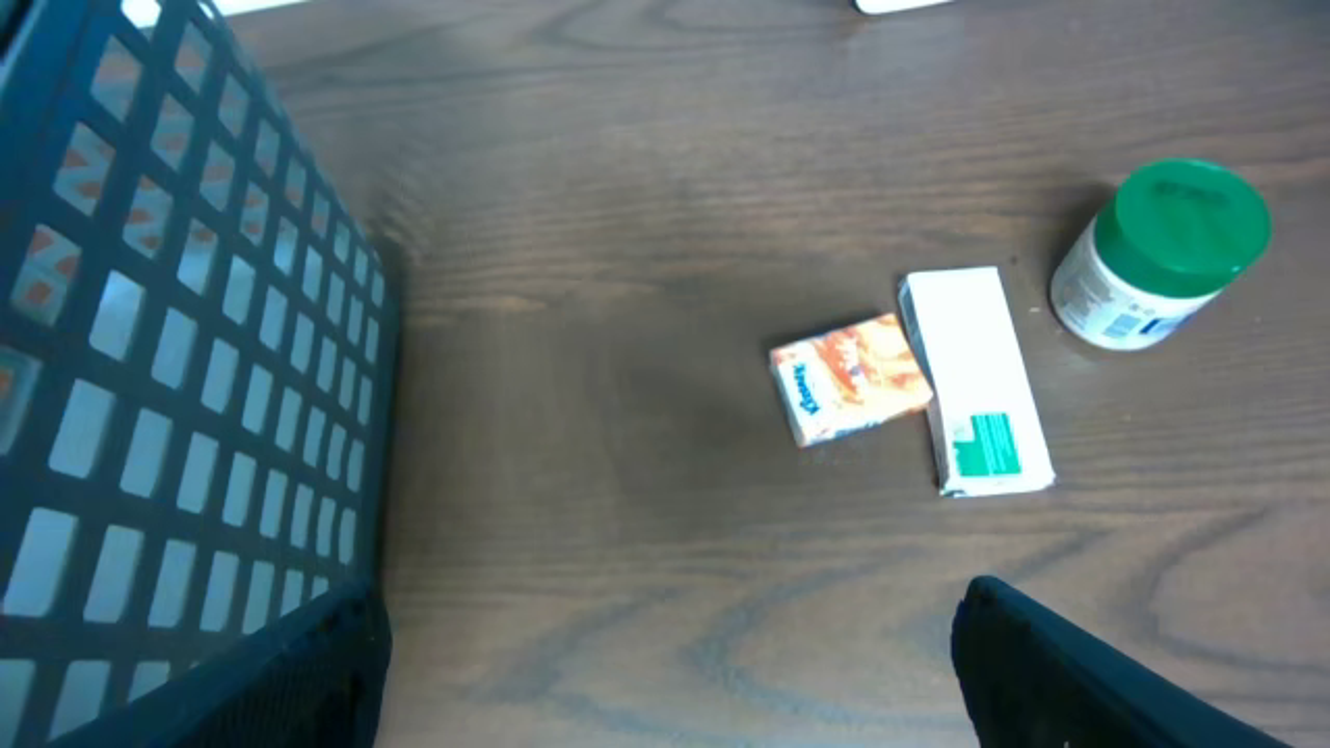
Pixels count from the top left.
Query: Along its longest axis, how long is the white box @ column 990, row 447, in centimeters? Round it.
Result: Best guess, 12 cm.
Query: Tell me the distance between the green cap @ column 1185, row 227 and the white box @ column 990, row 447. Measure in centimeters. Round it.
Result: approx 13 cm
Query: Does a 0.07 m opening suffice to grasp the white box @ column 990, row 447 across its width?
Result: Yes.
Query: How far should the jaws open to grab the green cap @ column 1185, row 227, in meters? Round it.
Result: 0.07 m wide.
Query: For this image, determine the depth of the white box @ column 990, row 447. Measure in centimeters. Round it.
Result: The white box @ column 990, row 447 sits about 34 cm away.
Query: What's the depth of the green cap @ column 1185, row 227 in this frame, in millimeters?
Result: Around 311 mm.
